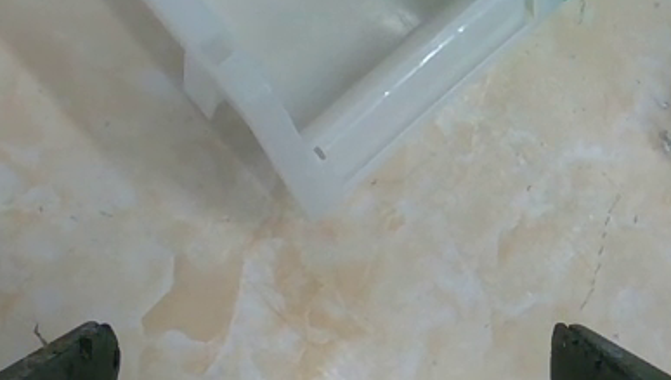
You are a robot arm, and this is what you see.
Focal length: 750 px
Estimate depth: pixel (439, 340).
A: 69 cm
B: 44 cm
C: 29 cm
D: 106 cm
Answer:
C
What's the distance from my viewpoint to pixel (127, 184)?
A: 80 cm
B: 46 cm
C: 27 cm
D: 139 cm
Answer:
C
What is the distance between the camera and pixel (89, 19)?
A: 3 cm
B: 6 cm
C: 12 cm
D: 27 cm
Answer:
D
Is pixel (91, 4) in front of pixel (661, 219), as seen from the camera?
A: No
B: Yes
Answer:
B
